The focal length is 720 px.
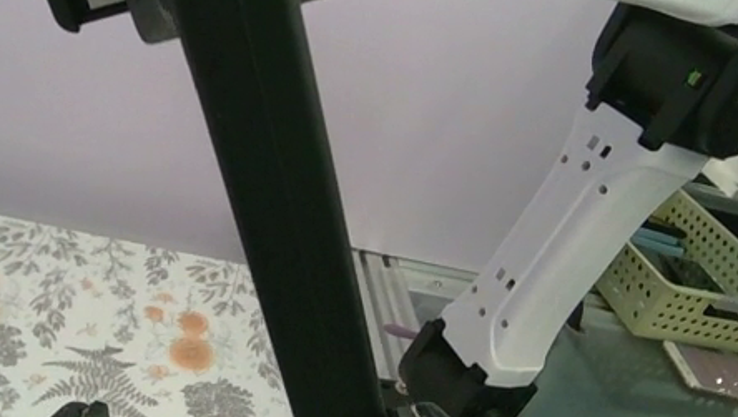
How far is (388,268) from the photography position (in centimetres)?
86.7

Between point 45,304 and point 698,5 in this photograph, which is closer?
point 698,5

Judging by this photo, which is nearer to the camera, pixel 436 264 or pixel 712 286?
pixel 436 264

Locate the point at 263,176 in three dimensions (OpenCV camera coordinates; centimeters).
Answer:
(-1.1, -0.3, 7.6)

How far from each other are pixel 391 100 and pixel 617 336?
404 mm

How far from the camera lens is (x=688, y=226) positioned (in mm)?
1123

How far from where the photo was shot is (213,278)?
0.740 metres

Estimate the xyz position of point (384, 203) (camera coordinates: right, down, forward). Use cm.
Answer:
(1.4, -0.6, 84.7)

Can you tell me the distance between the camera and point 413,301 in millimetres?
830

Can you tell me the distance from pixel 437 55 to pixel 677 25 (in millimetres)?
357

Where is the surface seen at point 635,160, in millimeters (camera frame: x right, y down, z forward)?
(150, -28, 445)

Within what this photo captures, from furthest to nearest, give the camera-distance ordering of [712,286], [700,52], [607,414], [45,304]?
[712,286]
[607,414]
[45,304]
[700,52]

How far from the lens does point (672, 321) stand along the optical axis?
0.914 m

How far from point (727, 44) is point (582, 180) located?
0.109 m

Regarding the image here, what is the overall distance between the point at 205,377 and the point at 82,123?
304mm

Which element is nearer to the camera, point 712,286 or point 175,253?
point 175,253

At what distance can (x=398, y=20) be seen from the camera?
0.730m

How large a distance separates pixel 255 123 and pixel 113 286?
0.649m

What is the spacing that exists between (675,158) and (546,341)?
0.491ft

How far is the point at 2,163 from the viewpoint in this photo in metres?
0.726

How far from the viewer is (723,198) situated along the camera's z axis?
118.9 cm

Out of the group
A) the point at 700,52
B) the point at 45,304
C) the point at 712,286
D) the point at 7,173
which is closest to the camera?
the point at 700,52

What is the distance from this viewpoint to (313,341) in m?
0.088
